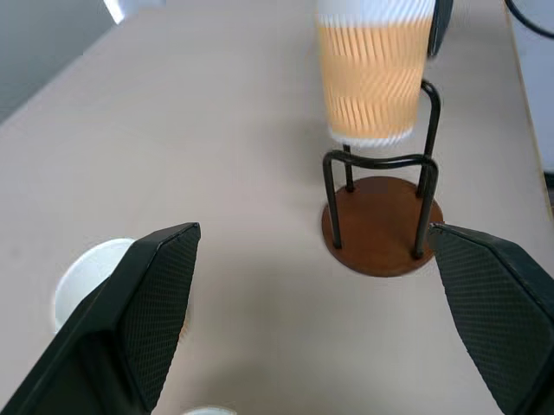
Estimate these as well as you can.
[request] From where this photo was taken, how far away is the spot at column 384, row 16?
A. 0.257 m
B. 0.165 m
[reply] B
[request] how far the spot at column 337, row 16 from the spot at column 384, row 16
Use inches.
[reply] 0.9 in
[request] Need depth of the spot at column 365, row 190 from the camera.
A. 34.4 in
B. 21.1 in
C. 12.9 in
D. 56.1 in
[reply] C
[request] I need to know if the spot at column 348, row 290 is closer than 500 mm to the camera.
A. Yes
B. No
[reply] A
